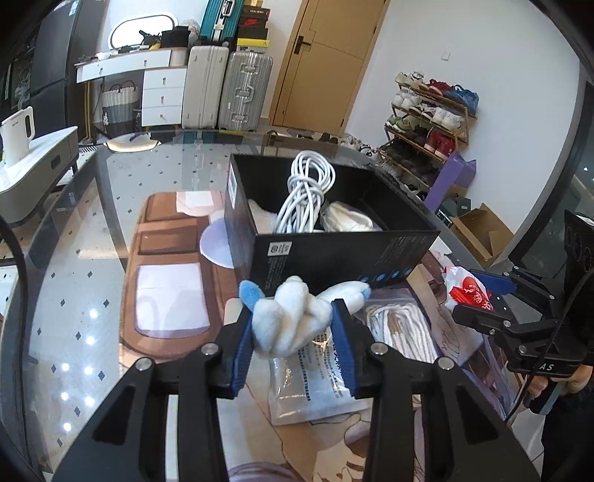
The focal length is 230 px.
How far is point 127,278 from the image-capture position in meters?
0.15

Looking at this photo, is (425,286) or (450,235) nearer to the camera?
(425,286)

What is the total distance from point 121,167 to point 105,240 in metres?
0.19

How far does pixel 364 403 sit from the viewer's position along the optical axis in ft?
0.41

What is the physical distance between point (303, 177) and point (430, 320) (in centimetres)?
19.4

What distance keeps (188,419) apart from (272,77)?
2.46 metres

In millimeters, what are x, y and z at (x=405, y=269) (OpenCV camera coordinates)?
(109, 23, 209)

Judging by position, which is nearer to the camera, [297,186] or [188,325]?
[188,325]

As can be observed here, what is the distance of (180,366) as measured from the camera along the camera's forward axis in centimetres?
6.9

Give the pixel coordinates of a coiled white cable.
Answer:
[308, 193]

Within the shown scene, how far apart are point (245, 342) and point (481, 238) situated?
1.48 meters

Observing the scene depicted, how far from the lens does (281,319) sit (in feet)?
0.35

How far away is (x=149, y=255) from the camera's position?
0.17 metres

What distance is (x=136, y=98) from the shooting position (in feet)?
3.85

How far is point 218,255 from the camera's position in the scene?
0.20 meters

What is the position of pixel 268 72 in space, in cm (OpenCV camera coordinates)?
(-21.2, -133.1, 136.2)

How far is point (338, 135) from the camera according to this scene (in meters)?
2.49

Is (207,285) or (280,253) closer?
(280,253)

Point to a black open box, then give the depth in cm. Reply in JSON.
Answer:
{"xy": [334, 252], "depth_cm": 14.5}
